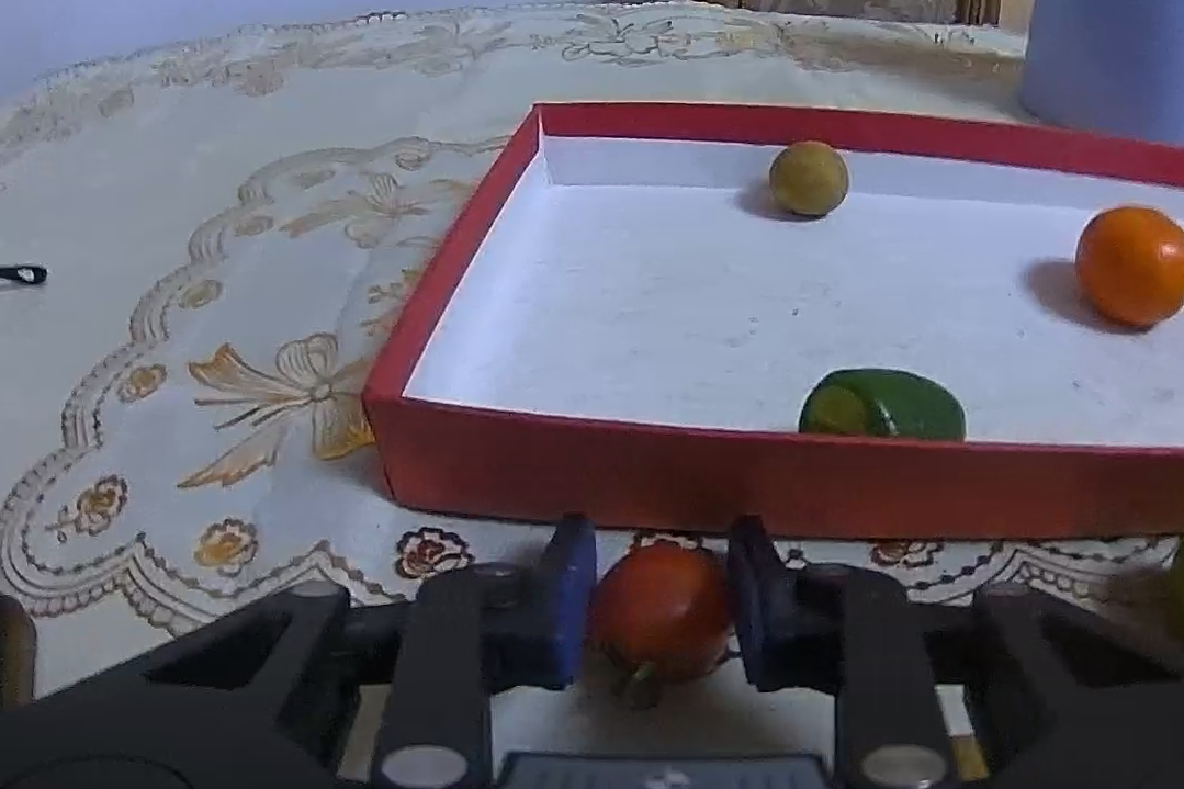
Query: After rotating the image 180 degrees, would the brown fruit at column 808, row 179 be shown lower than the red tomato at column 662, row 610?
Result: yes
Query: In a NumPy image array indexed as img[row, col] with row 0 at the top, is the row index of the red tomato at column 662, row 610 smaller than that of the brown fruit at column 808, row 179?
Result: no
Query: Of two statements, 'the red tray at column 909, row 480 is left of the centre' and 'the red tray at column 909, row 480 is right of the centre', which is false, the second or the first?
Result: the first
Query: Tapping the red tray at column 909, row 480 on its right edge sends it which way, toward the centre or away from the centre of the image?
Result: toward the centre
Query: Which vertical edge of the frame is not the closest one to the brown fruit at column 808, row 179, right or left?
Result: left
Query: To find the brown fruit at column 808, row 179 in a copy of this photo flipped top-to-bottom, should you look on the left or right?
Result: right
